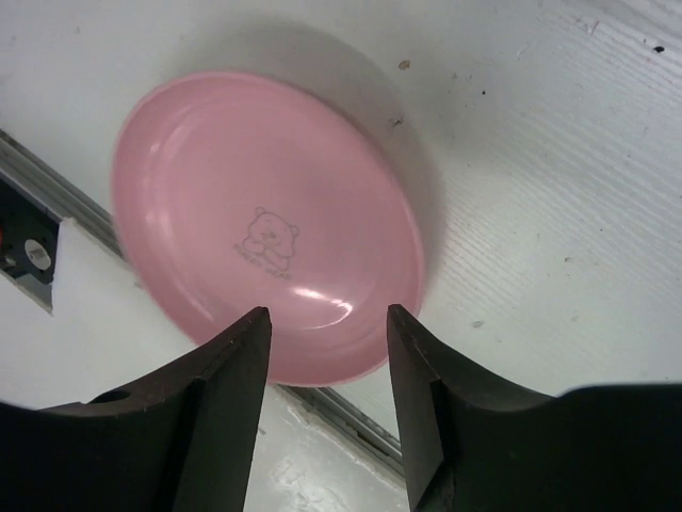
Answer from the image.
<question>Give the 3D distance separating point (x=128, y=147) and point (x=171, y=388).
(a) 0.210 m
(b) 0.310 m</question>
<answer>(a)</answer>
<question>how far between point (x=520, y=193) and point (x=165, y=79)
(a) 0.100 m
(b) 0.213 m</question>
<answer>(b)</answer>
<question>Does point (x=128, y=147) sit beyond the 0.18 m mark from the camera?
(a) No
(b) Yes</question>
<answer>(b)</answer>
<question>What distance separates point (x=70, y=157) from point (x=639, y=42)?
(a) 0.355 m
(b) 0.171 m
(c) 0.733 m</question>
<answer>(a)</answer>
<question>i need the depth for point (x=520, y=193)
(a) 1.235 m
(b) 0.199 m
(c) 0.672 m
(d) 0.366 m</question>
<answer>(b)</answer>
